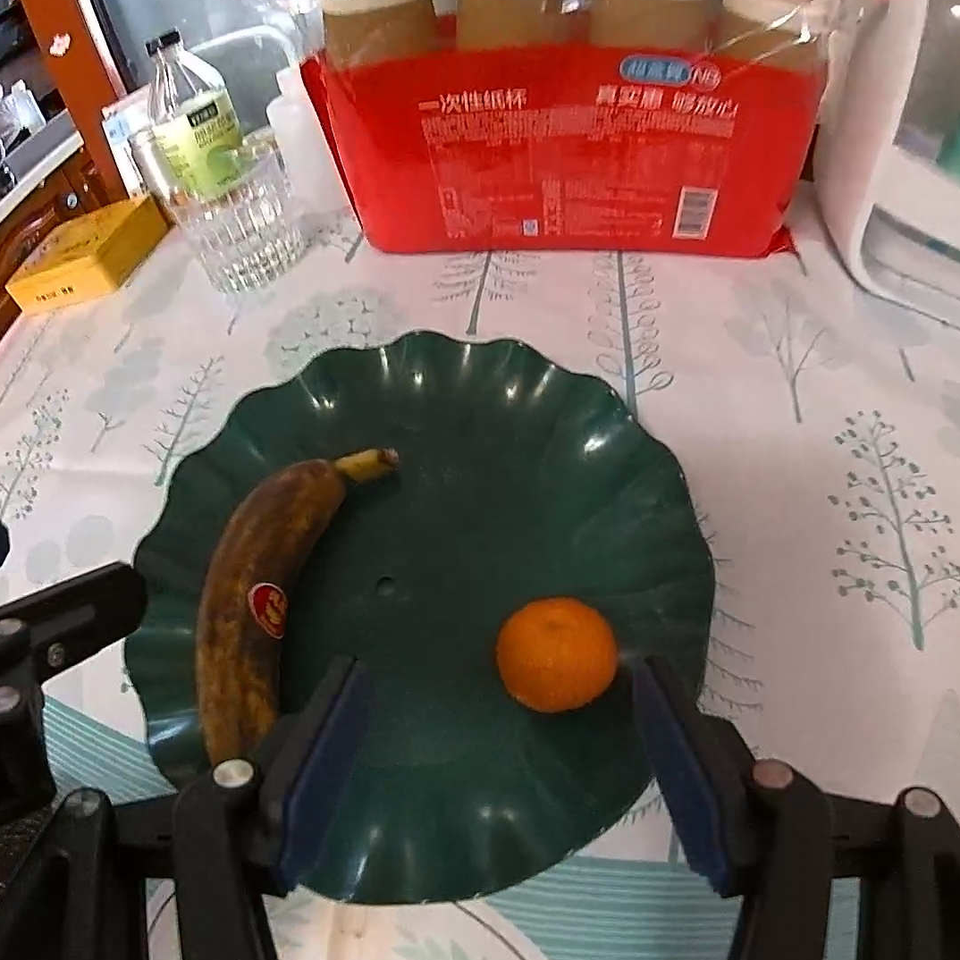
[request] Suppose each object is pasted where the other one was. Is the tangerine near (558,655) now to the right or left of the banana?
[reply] left
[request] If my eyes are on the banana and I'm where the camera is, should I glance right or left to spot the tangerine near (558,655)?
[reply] right
